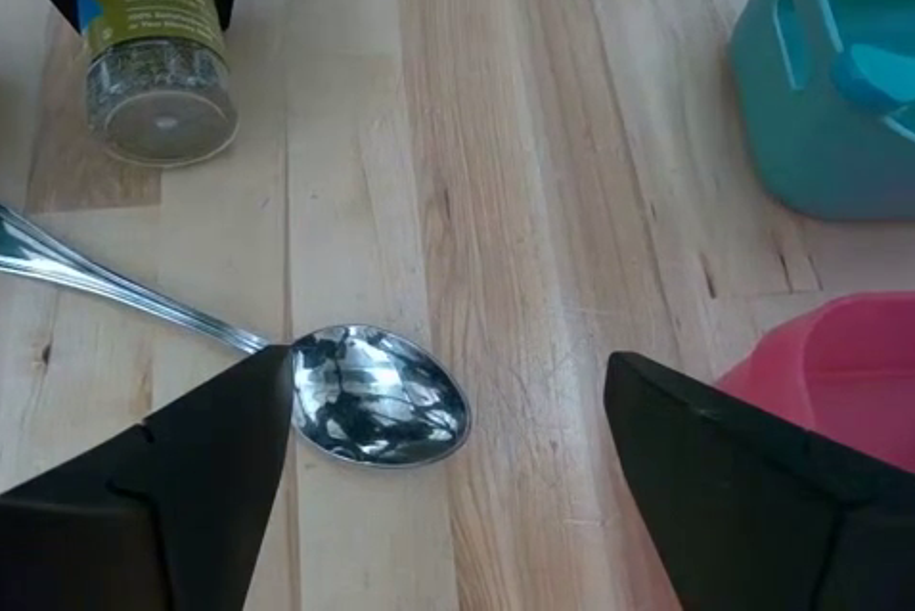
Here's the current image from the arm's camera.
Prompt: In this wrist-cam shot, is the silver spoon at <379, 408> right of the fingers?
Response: No.

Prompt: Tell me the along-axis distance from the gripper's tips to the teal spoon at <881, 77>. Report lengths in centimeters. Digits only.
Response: 6.1

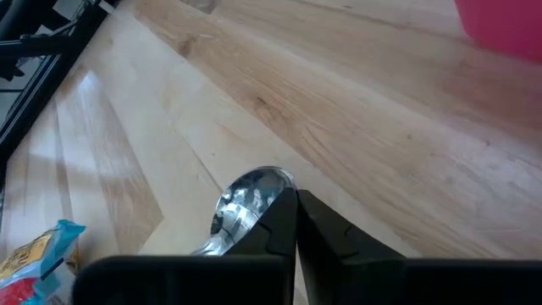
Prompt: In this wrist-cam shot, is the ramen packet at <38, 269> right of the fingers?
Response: No.

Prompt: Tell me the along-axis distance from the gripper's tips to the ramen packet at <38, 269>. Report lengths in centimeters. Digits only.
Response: 4.1

